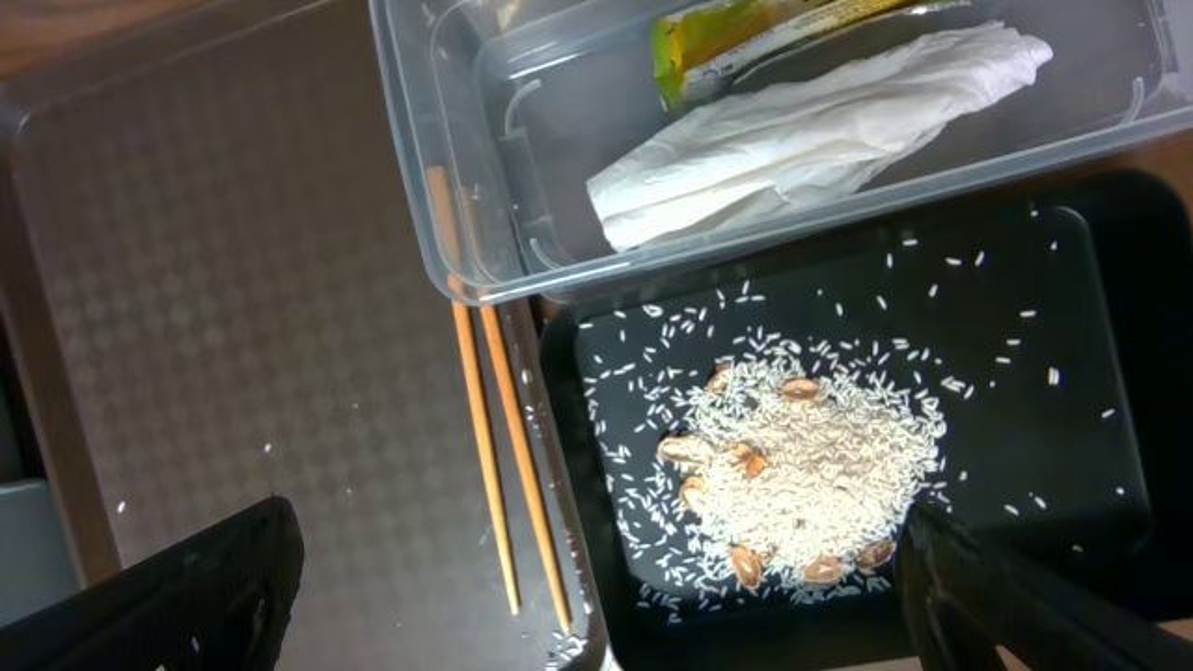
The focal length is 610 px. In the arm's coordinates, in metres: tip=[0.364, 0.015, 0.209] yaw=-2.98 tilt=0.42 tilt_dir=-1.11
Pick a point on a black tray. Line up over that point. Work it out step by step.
Black tray: pixel (1033, 440)
Where the gripper would land: (648, 390)
Gap right in the picture ~ 0.183 m
Gap up in the picture ~ -0.021 m
Picture right, in the arm's axes = (cos(yaw), sin(yaw)) = (cos(-2.98), sin(-2.98)) = (-0.987, -0.161)
Picture up, in the arm's axes = (-sin(yaw), cos(yaw)) = (0.161, -0.987)
Move = gap right * picture right + gap up * picture up = 0.183 * (-0.987, -0.161) + (-0.021) * (0.161, -0.987) = (-0.184, -0.009) m
Goal = tip + move = (0.364, 0.015) + (-0.184, -0.009) = (0.180, 0.006) m
Distance to move = sqrt((-0.184)**2 + (-0.009)**2) = 0.184 m
Lined up already (within 0.02 m)? 0.184 >= 0.02, so no
